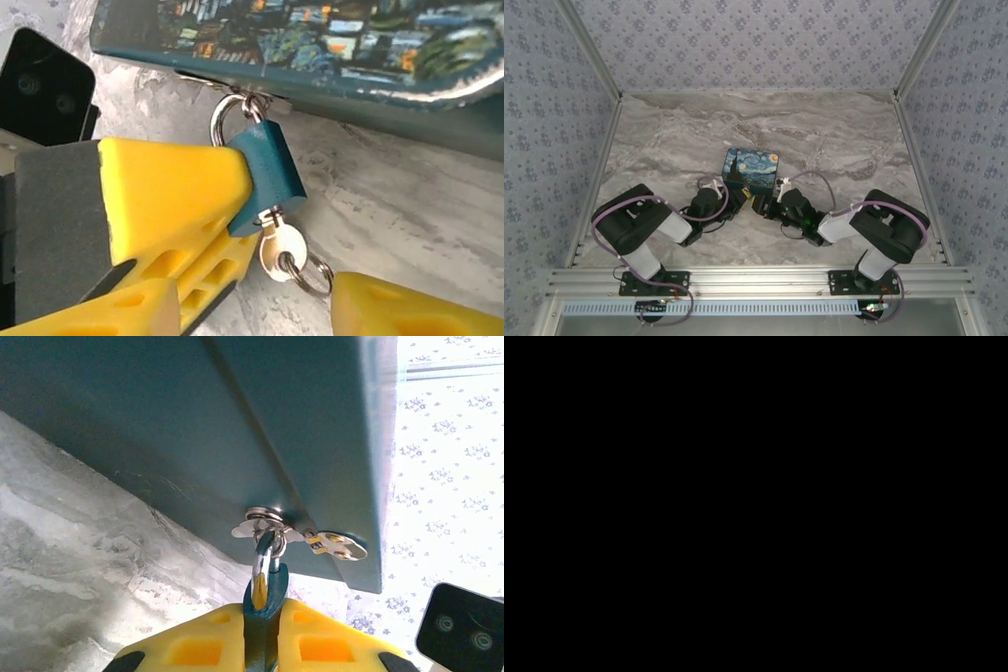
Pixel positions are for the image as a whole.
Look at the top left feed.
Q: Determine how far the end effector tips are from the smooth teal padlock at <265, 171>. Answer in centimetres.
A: 3.4
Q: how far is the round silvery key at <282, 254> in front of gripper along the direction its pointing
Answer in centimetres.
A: 1.9
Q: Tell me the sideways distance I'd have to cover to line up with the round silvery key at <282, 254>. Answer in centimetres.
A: right by 0.7
